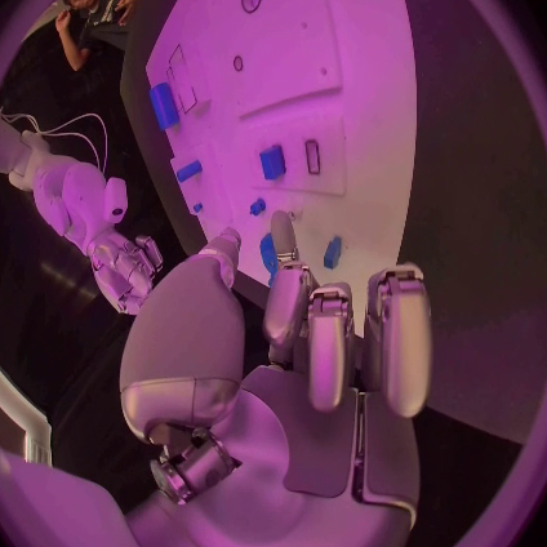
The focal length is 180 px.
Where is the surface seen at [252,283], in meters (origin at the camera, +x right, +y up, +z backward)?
(-0.042, -0.015, -0.342)

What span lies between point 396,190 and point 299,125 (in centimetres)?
8.8

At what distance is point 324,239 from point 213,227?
0.222 m

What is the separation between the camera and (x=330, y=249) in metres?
0.164

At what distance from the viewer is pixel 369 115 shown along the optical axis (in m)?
0.094

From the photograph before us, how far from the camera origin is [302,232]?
0.644ft

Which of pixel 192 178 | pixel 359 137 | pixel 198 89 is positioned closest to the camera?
pixel 359 137

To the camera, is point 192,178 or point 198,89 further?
point 192,178

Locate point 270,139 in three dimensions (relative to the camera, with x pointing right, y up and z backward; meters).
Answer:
(-0.002, 0.102, -0.148)

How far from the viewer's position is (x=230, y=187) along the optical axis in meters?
0.227

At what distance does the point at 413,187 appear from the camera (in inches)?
3.93

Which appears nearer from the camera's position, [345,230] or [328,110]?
[328,110]

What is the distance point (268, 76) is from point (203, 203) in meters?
0.212

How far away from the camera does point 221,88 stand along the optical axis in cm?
14.3

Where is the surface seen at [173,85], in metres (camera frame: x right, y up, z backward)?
(-0.139, 0.213, -0.166)

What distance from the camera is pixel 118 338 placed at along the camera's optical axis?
759 mm

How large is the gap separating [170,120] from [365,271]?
1.013ft

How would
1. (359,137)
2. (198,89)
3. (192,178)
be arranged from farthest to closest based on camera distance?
1. (192,178)
2. (198,89)
3. (359,137)

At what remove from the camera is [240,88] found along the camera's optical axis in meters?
0.131

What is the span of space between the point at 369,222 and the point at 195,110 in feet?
0.793

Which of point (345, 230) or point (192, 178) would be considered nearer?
point (345, 230)

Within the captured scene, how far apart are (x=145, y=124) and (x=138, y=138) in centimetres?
9.1

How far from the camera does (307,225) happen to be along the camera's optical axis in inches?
7.33
